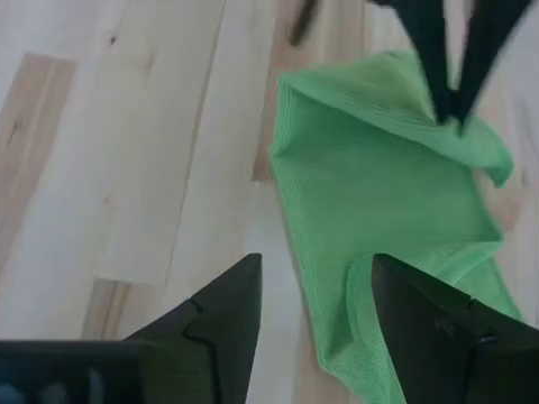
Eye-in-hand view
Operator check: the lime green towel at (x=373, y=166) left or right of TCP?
right

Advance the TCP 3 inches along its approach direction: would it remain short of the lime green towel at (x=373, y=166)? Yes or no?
yes

